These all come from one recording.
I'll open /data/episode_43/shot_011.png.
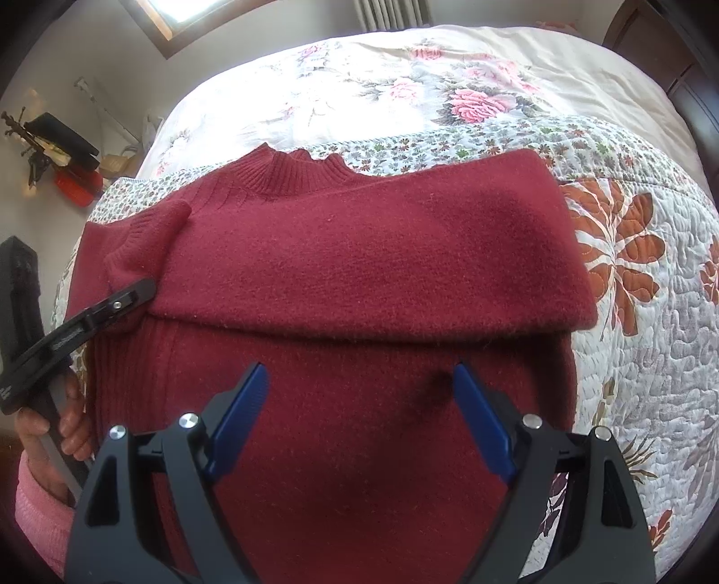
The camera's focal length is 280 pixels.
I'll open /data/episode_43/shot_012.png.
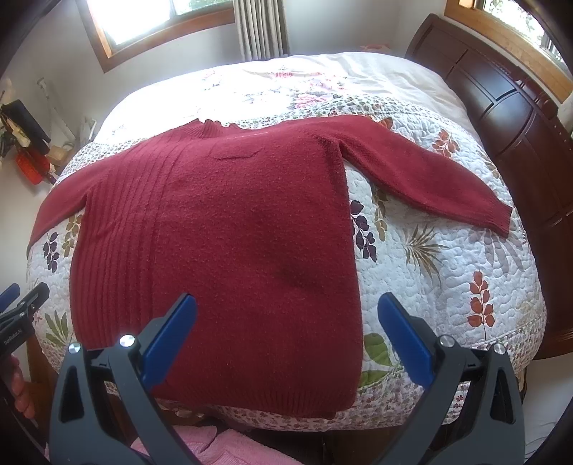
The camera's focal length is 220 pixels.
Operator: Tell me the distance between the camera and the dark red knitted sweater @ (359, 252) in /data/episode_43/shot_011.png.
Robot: approx. 6.3 in
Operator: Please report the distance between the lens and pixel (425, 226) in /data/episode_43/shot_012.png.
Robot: approx. 12.9 in
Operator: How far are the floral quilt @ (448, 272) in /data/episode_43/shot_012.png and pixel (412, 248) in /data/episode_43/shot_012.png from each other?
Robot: approx. 3.1 in
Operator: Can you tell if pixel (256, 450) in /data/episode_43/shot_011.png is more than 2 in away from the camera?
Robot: yes
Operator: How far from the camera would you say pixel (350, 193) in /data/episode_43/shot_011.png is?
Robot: approx. 8.5 in
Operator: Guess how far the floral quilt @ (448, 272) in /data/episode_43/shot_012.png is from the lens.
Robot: approx. 11.4 in
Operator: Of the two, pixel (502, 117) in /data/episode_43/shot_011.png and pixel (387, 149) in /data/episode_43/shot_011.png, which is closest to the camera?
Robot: pixel (387, 149) in /data/episode_43/shot_011.png
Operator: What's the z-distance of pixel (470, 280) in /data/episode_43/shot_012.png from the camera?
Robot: approx. 10.4 in
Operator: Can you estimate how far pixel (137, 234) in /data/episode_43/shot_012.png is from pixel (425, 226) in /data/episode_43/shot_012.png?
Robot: approx. 17.7 in
